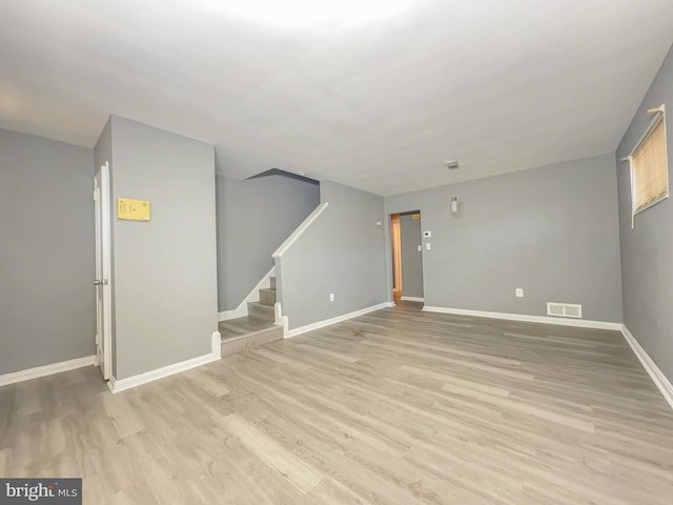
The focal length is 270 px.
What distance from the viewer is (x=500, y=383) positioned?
2287 millimetres

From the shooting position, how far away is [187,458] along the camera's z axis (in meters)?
1.53

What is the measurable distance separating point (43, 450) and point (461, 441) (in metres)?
2.50

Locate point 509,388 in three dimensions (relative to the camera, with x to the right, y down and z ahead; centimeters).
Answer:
(140, 111, 220)

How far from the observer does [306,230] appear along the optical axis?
4211 millimetres

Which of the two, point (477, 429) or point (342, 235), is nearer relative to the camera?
point (477, 429)

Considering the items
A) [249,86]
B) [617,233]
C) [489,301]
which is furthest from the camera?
[489,301]

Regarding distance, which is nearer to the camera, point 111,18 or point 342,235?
point 111,18

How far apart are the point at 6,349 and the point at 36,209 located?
4.48ft

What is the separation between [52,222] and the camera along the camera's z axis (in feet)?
9.27

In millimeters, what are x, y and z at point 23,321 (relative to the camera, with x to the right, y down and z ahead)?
(-3058, 673, 2645)

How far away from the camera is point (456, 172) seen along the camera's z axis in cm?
427

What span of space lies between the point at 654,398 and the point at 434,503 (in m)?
2.03

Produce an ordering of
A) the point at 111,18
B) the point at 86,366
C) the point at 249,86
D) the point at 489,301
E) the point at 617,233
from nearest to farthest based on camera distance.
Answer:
the point at 111,18 < the point at 249,86 < the point at 86,366 < the point at 617,233 < the point at 489,301

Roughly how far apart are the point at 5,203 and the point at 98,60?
6.60 feet

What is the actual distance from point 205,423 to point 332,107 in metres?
2.62

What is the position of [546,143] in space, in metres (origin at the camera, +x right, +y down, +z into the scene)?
(2.53, -1.31, 3.27)

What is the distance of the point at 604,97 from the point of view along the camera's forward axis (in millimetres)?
2297

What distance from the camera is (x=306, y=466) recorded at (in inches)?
56.9

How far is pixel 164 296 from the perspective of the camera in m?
2.64

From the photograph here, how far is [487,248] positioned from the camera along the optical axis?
15.2 feet

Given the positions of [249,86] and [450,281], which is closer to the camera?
[249,86]

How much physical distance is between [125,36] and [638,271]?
4603 millimetres
